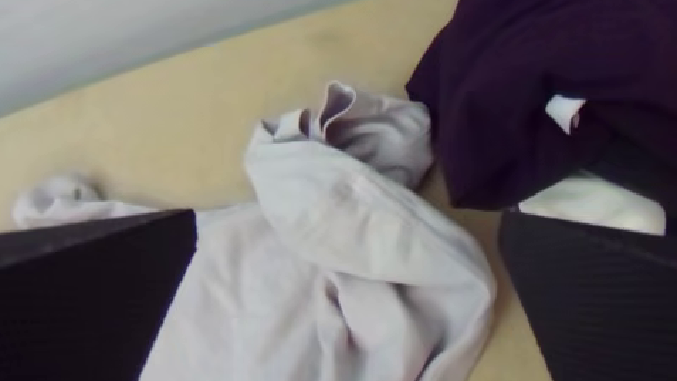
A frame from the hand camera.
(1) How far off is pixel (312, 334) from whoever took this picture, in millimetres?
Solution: around 336 millimetres
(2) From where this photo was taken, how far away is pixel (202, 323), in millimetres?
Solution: around 355 millimetres
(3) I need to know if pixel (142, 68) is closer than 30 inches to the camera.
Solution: yes
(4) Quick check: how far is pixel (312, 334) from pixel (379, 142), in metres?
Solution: around 0.146 metres
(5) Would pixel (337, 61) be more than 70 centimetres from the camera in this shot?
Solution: no
